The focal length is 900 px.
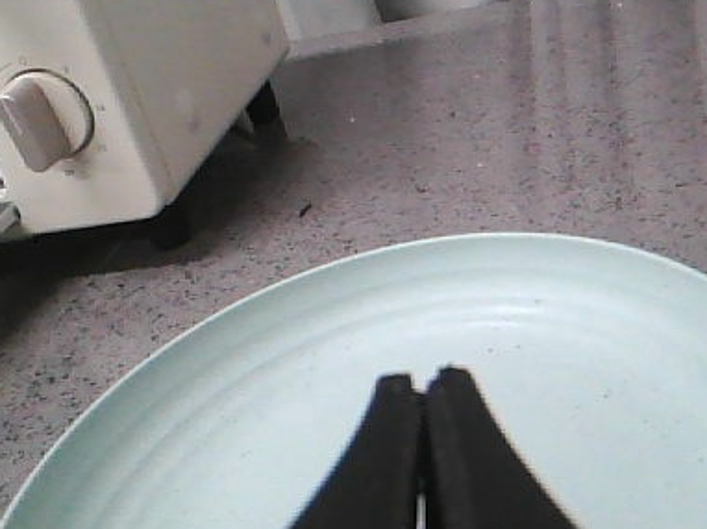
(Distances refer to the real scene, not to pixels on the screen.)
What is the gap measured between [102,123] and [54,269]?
0.097 meters

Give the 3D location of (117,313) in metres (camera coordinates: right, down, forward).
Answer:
(-0.096, 0.019, 0.386)

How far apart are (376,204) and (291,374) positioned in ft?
0.431

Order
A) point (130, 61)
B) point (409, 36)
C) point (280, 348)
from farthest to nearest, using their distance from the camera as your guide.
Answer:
point (409, 36) → point (130, 61) → point (280, 348)

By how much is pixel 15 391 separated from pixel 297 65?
344mm

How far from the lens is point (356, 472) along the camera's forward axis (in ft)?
0.291

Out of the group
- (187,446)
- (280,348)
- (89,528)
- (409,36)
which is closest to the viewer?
(89,528)

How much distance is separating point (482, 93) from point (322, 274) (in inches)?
8.92

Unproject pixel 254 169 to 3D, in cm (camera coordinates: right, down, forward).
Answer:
(-5.2, -5.1, 48.4)

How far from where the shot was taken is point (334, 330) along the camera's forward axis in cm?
31.0

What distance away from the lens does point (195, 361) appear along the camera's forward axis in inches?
11.67

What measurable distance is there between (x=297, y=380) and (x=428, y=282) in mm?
55

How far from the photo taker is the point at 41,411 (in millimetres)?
337

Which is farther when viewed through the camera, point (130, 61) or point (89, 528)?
point (130, 61)

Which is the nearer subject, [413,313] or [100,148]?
[413,313]

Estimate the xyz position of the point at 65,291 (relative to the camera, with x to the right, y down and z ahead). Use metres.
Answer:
(-0.126, 0.011, 0.417)

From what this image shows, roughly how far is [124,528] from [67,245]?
0.229 m

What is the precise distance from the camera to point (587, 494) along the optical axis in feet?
0.743

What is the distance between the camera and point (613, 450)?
0.775 feet

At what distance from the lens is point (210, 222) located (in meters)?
0.440

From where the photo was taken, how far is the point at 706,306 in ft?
0.796

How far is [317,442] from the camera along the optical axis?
10.71 inches

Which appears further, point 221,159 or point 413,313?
point 221,159
